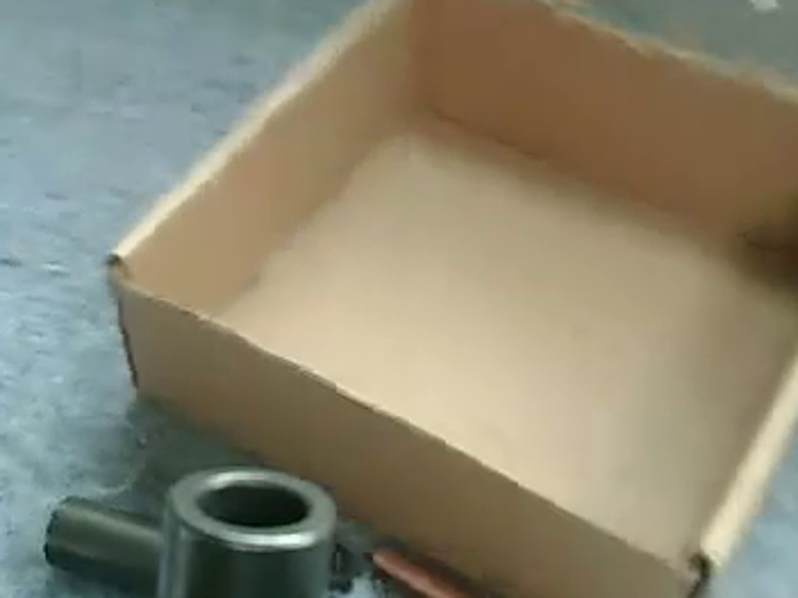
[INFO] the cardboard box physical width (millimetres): 152
